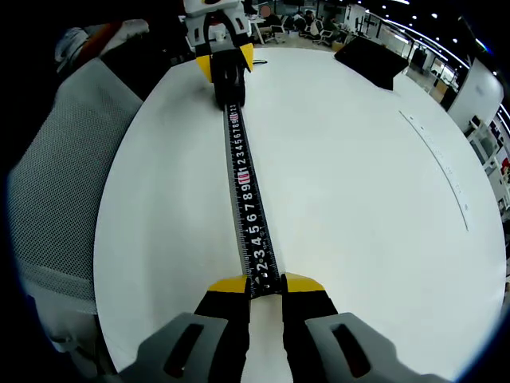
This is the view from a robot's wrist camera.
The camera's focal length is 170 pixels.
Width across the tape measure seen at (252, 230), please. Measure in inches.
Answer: 1.0 inches
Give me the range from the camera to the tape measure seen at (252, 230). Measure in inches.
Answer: 5.2 inches
